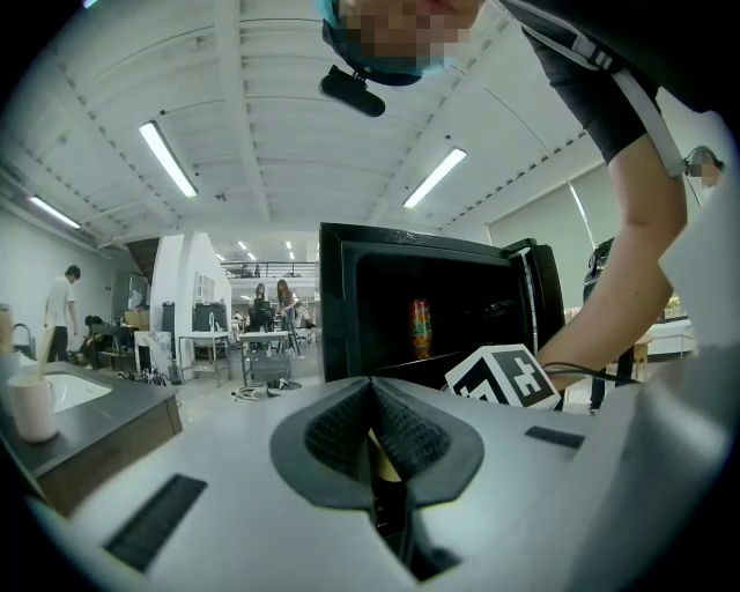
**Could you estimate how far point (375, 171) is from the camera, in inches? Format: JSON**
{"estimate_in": 101.1}

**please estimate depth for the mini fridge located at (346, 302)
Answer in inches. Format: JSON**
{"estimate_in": 7.5}

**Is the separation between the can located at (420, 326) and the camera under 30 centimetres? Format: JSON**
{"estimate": false}

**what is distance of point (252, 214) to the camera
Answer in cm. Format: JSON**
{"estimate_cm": 308.7}

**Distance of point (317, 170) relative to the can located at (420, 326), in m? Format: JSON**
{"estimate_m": 3.064}

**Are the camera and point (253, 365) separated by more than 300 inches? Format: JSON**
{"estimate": false}

